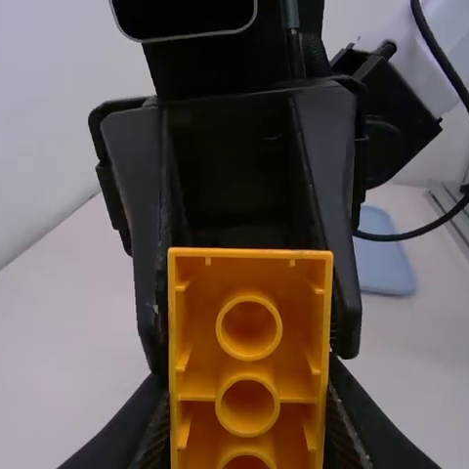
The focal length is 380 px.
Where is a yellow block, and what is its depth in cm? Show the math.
Pixel: (250, 308)
Edge pixels: (169, 358), (327, 358)
Apparent size = 327 - 169 = 158 px
Physical size ≈ 3.0 cm
Distance = focal length · physical size / apparent size = 380 · 3.0 / 158 = 7.2 cm
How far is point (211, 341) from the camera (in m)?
0.079
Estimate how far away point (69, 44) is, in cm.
63.5
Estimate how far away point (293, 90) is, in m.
0.125
